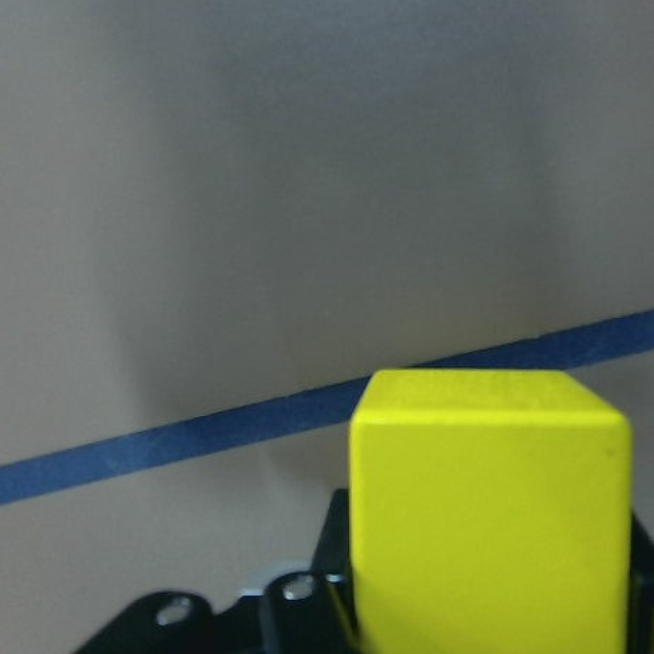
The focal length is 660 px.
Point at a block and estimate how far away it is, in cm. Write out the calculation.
Location: (490, 476)
Opposite edges: (351, 511), (630, 511)
Span in the image = 630 - 351 = 279 px
True span ≈ 4.8 cm
Depth = focal length × true span / span in the image = 660 × 4.8 / 279 = 11.4 cm
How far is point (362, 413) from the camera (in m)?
0.115
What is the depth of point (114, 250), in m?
0.167
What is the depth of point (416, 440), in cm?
11.2
